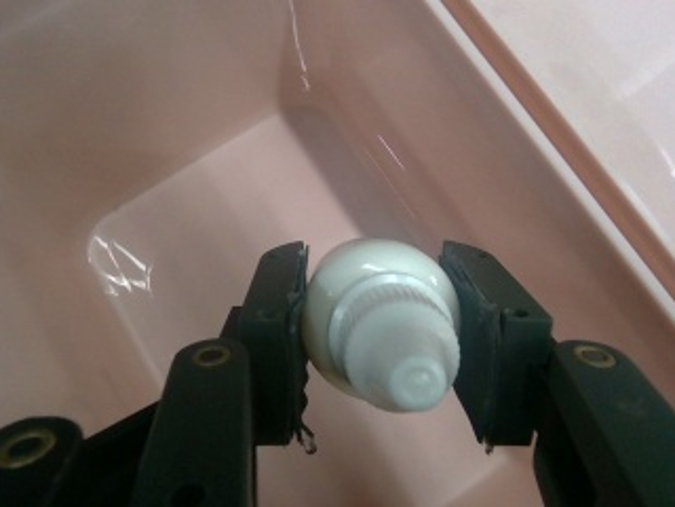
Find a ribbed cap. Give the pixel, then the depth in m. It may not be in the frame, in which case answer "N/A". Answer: (406, 370), 0.07 m
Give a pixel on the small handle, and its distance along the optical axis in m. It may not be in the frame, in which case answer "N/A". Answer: N/A
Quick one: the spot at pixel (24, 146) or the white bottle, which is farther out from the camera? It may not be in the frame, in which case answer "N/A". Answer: The spot at pixel (24, 146) is more distant.
